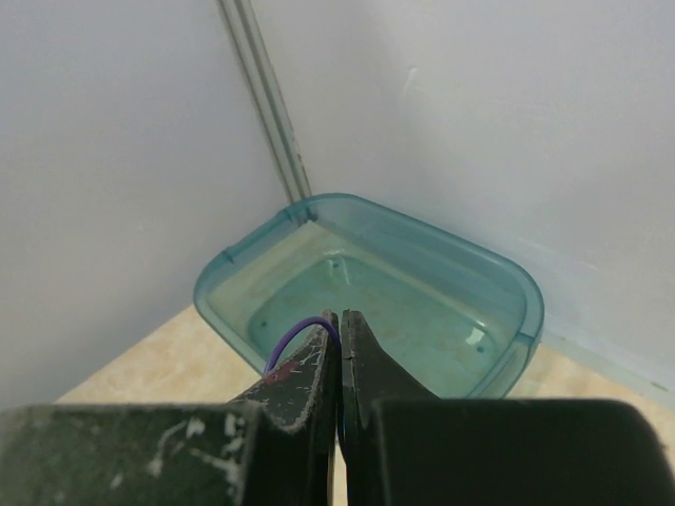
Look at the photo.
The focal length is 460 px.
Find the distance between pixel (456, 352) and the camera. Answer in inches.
about 19.3 inches
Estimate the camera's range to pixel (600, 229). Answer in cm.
about 38.4 centimeters
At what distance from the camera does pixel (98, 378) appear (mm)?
about 582 millimeters
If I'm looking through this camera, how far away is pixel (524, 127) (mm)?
about 386 millimeters
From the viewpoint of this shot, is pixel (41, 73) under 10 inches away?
nope
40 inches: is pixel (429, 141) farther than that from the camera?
nope
